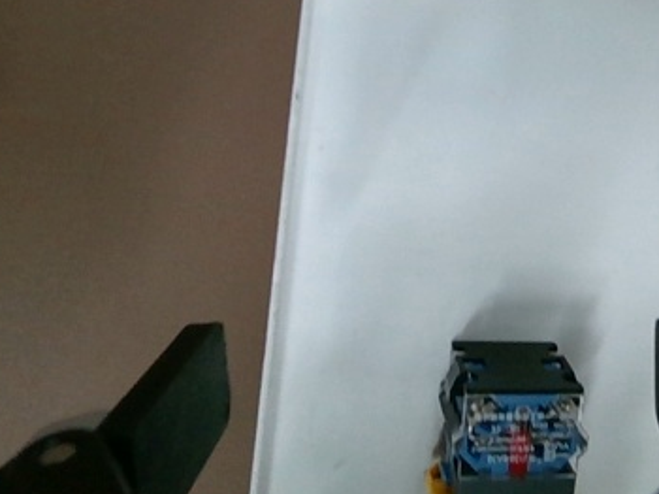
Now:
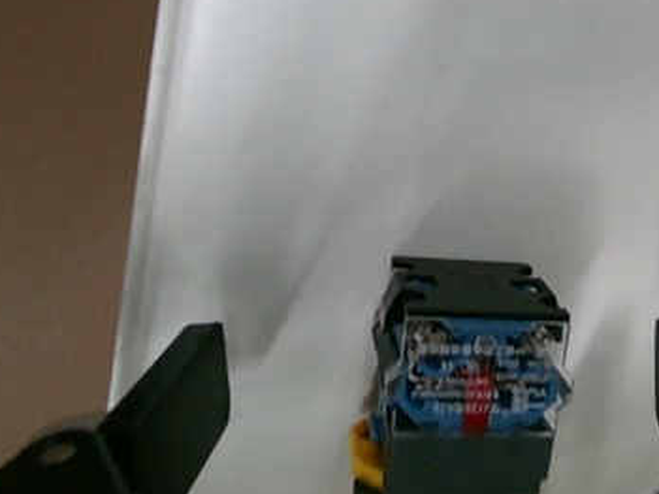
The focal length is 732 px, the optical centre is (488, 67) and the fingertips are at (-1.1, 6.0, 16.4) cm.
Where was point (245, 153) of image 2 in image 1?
[343, 272]
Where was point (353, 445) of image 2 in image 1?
[429, 484]
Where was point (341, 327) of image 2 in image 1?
[416, 396]
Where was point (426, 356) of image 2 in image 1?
[481, 422]
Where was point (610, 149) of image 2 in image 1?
[614, 256]
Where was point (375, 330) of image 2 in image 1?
[442, 398]
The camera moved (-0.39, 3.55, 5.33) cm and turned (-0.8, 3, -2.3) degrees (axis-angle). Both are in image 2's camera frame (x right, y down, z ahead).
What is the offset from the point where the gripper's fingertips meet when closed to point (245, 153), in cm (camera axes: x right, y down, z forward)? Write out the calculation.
Same point in image 1: (343, 272)
Lens distortion: small
With the camera's turn undone = (343, 272) rotated by (0.8, -3, 2.3) degrees = (295, 257)
Parallax in y = 257 - 153 = 104 px
Pixels from centre = 257 - 67 = 190 px
Depth = (focal length * move down - pixels from centre * move ahead) / parallax = (732 * 3.55 - 190 * 5.33) / 104 = (2598.6 - 1012.7) / 104 = 1585.9 / 104 = 15.2 cm
Right of the camera = (x - centre x) * depth / focal length = (245 - 488) * 15.2 / 732 = -5.0 cm
Down from the camera = (y - centre y) * depth / focal length = (153 - 67) * 15.2 / 732 = 1.8 cm
From the fingertips = (right, down, depth) - fingertips = (-5.0, 1.8, 15.2) - (-1.1, 6.0, 16.4) = (-3.9, -4.2, -1.2) cm
If I closed now, would that point be between the fingertips? no
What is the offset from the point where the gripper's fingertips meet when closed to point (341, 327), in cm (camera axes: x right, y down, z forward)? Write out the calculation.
Same point in image 1: (416, 396)
Lens distortion: small
With the camera's turn undone = (416, 396) rotated by (0.8, -3, 2.3) degrees = (365, 382)
Parallax in y = 382 - 327 = 55 px
Pixels from centre = 382 - 67 = 315 px
Depth = (focal length * move down - pixels from centre * move ahead) / parallax = (732 * 3.55 - 315 * 5.33) / 55 = (2598.6 - 1678.95) / 55 = 919.65 / 55 = 16.7 cm
Right of the camera = (x - centre x) * depth / focal length = (341 - 488) * 16.7 / 732 = -3.4 cm
Down from the camera = (y - centre y) * depth / focal length = (327 - 67) * 16.7 / 732 = 5.9 cm
From the fingertips = (right, down, depth) - fingertips = (-3.4, 5.9, 16.7) - (-1.1, 6.0, 16.4) = (-2.3, -0.1, 0.3) cm
If I closed now, would that point be between the fingertips? maybe
